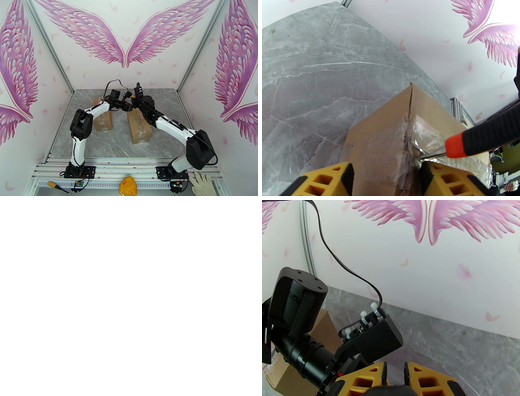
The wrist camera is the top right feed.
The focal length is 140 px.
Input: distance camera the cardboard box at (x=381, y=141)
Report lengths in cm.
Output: The camera is 11.0 centimetres from the cardboard box at (x=381, y=141).
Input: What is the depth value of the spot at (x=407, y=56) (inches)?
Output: 20.5 inches.
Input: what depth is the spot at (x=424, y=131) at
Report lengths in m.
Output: 0.099 metres or so.
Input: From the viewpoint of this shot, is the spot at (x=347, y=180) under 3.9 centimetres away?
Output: Nope
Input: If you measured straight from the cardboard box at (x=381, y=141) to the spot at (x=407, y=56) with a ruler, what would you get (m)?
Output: 0.468 metres or so.
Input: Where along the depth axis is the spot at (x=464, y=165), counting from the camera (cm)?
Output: Looks like 11.6 centimetres.
